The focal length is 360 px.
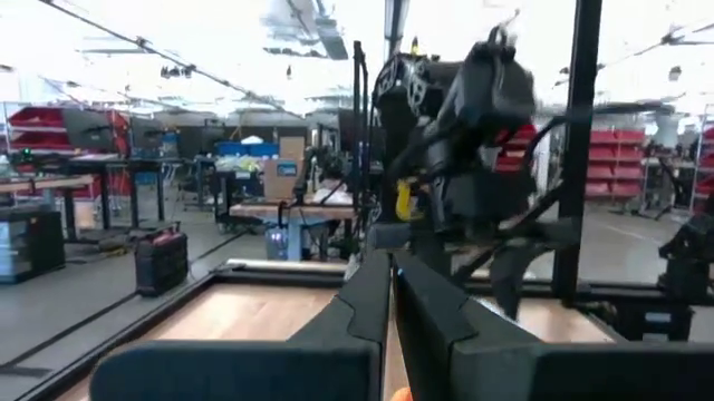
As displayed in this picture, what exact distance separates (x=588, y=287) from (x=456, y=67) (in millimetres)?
589

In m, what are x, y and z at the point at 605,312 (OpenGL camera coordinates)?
(0.474, -0.211, -0.688)

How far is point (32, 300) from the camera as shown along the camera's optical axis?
96.71 inches

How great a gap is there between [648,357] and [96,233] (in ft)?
15.076

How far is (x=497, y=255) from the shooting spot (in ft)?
1.099

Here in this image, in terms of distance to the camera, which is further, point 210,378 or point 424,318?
point 424,318

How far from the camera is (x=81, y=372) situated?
43.6cm

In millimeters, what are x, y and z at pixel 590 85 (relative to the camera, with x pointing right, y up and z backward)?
(421, 215, -651)

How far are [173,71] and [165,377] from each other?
5151 mm

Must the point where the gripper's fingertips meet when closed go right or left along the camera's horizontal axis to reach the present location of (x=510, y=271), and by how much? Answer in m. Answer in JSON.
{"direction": "right", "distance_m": 0.124}

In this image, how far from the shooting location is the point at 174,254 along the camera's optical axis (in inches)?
107.53

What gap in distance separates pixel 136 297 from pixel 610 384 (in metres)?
3.051

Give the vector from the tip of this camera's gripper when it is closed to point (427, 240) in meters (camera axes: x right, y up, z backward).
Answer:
(0.051, -0.014, -0.214)

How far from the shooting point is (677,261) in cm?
70.5

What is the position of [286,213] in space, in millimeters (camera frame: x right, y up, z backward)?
(-455, -62, -2247)

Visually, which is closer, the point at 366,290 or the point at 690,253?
the point at 366,290

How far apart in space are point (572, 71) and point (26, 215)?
3.656 meters

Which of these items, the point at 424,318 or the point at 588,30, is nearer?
the point at 424,318

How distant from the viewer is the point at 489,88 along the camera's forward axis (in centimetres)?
28.7

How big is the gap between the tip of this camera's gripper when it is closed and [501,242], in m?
0.243

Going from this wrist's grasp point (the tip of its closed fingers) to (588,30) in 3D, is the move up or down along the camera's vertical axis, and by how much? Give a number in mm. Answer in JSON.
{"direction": "up", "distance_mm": 328}

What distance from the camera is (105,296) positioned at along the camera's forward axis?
2.525 metres

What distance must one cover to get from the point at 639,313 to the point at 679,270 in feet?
0.386

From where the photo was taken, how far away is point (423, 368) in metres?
0.077

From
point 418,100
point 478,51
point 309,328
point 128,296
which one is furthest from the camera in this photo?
point 128,296

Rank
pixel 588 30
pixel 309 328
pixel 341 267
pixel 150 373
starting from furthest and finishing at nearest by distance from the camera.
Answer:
pixel 341 267 > pixel 588 30 > pixel 309 328 > pixel 150 373

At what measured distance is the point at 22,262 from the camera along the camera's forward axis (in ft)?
8.994
